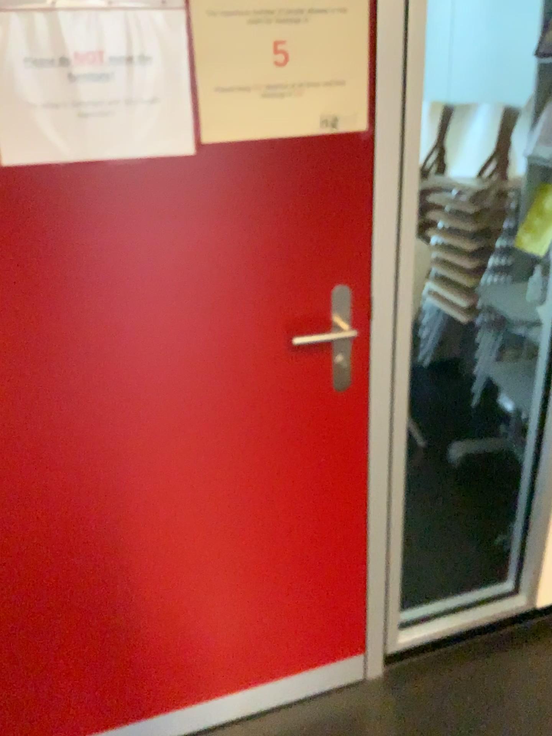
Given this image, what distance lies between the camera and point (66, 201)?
101cm

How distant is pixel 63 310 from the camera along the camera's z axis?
108 cm

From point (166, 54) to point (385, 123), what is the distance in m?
0.40

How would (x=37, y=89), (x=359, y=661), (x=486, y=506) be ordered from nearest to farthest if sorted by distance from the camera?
(x=37, y=89) → (x=359, y=661) → (x=486, y=506)

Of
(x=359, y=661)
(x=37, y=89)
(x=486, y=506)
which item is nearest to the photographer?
(x=37, y=89)

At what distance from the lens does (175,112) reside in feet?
3.29

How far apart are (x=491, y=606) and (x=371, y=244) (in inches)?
45.9

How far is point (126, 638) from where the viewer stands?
4.59ft

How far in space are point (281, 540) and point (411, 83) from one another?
98cm

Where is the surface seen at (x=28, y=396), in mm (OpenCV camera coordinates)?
(-441, 66, 1120)

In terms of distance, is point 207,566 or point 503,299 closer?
point 207,566

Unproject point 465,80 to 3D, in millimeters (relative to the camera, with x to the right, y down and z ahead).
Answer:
(870, -1273, 2844)

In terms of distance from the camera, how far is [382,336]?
1.29 m

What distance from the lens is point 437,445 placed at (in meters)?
2.75

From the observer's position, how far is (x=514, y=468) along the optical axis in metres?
2.50

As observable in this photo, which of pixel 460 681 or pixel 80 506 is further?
pixel 460 681

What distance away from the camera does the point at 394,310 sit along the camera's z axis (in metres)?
1.27

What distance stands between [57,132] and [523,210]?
7.19 ft

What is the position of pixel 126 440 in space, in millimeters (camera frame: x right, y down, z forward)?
(-287, 155, 1209)

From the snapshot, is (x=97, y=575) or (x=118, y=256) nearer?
(x=118, y=256)

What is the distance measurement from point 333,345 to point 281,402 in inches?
6.2

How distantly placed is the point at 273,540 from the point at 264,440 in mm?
270

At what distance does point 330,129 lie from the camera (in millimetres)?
1093
